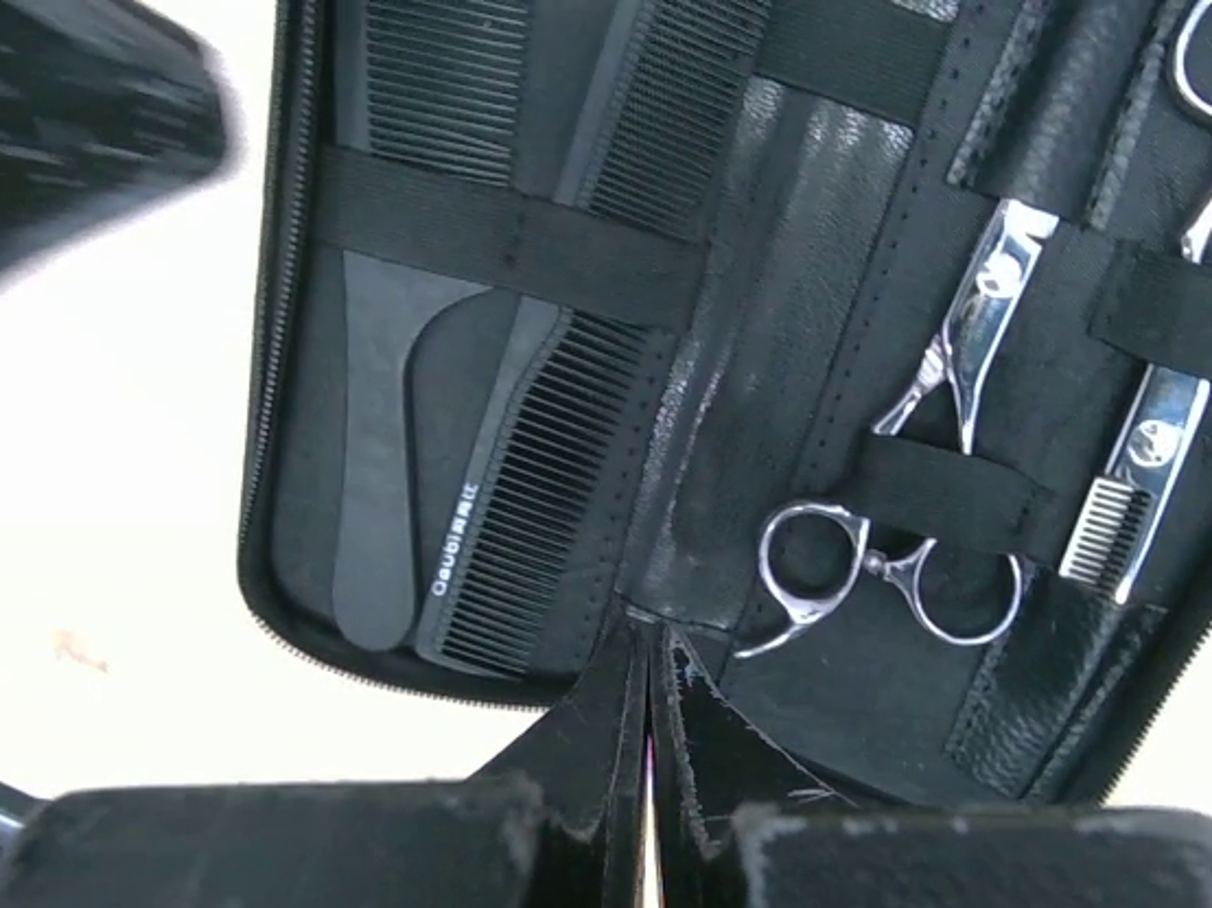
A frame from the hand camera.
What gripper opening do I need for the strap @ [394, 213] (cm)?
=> My estimate is 1.9 cm.
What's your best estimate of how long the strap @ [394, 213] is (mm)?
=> 82 mm, roughly.
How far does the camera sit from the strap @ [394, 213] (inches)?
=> Its depth is about 7.0 in.
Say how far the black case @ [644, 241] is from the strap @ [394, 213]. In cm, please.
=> It's about 5.2 cm.
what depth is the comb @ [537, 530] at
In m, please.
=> 0.196 m or so.
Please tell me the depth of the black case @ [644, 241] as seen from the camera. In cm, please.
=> Depth: 17.5 cm.
